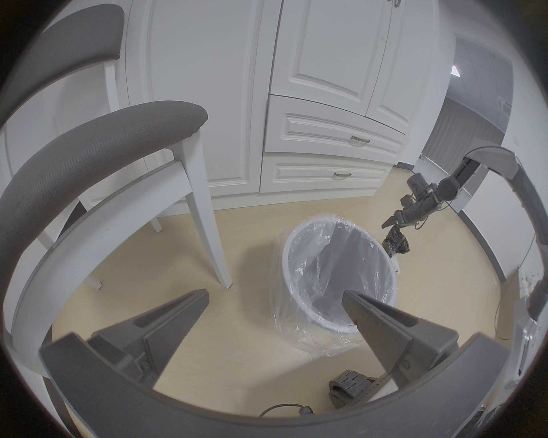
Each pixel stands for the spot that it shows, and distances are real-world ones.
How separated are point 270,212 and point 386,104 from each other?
711 mm

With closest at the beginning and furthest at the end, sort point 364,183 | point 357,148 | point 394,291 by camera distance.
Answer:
point 394,291
point 357,148
point 364,183

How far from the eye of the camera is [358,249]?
31.2 centimetres

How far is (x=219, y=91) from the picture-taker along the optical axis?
12.09 inches

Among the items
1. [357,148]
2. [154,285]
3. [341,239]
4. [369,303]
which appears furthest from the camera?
[357,148]

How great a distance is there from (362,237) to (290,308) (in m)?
0.22

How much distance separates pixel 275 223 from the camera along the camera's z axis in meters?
0.61

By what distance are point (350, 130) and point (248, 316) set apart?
2.372 ft

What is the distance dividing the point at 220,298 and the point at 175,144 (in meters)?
0.41

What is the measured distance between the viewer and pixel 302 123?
1.397 feet

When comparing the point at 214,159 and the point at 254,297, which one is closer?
the point at 254,297

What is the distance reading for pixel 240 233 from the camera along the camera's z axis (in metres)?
0.56

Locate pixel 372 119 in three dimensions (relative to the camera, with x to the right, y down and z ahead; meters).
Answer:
(0.414, -0.420, 0.469)

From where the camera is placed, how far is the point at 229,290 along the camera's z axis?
0.41 m

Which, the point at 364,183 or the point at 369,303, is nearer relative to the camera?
the point at 369,303

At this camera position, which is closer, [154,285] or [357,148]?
[154,285]

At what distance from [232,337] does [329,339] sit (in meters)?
0.27

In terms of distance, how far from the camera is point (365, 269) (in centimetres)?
29.5

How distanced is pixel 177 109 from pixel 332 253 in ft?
1.25

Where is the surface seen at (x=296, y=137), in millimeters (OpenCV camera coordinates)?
(80, -280, 464)

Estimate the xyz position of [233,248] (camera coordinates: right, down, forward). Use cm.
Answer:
(-14.0, 10.3, 50.8)

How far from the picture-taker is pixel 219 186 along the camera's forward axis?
0.53 m

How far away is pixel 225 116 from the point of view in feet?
1.19
